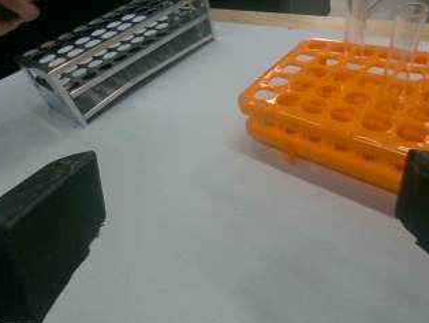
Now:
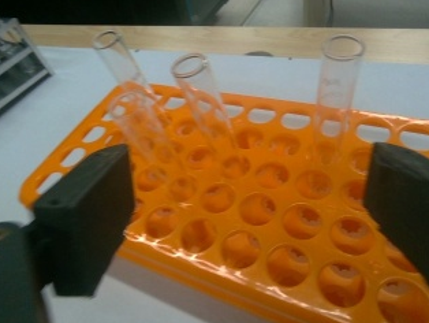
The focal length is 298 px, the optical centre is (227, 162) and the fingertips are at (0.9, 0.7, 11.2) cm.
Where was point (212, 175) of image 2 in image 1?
[414, 100]
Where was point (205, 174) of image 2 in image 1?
[408, 99]
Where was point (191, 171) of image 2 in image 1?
[394, 97]
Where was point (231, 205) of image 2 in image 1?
out of view
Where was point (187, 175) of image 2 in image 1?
[392, 99]
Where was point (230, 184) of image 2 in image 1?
out of view
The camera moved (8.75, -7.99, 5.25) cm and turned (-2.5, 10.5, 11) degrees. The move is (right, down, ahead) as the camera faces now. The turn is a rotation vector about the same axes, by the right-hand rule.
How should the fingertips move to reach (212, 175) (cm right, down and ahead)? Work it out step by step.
In image 1: (414, 100)
Lens distortion: small
With the camera's turn undone = (414, 100) rotated by (2.5, -10.5, -11) degrees = (332, 65)
Parallax in x = 332 - 212 = 120 px
Pixels from centre = 332 - 227 = 105 px
Depth = (focal length * move right - pixels from centre * move ahead) / parallax = (298 * 8.75 - 105 * 5.25) / 120 = (2607.5 - 551.25) / 120 = 2056.25 / 120 = 17.1 cm
Right of the camera = (x - centre x) * depth / focal length = (212 - 227) * 17.1 / 298 = -0.9 cm
Down from the camera = (y - centre y) * depth / focal length = (175 - 162) * 17.1 / 298 = 0.7 cm
From the fingertips = (right, down, depth) - fingertips = (-0.9, 0.7, 17.1) - (0.9, 0.7, 11.2) = (-1.8, 0.0, 5.9) cm
Between the fingers? no
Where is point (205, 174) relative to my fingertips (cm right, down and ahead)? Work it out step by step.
In image 1: (408, 99)
Lens distortion: small
With the camera's turn undone = (408, 99) rotated by (2.5, -10.5, -11) degrees = (327, 65)
Parallax in x = 327 - 205 = 122 px
Pixels from centre = 327 - 227 = 100 px
Depth = (focal length * move right - pixels from centre * move ahead) / parallax = (298 * 8.75 - 100 * 5.25) / 122 = (2607.5 - 525) / 122 = 2082.5 / 122 = 17.1 cm
Right of the camera = (x - centre x) * depth / focal length = (205 - 227) * 17.1 / 298 = -1.3 cm
Down from the camera = (y - centre y) * depth / focal length = (174 - 162) * 17.1 / 298 = 0.7 cm
From the fingertips = (right, down, depth) - fingertips = (-1.3, 0.7, 17.1) - (0.9, 0.7, 11.2) = (-2.2, 0.0, 5.9) cm
Between the fingers? no
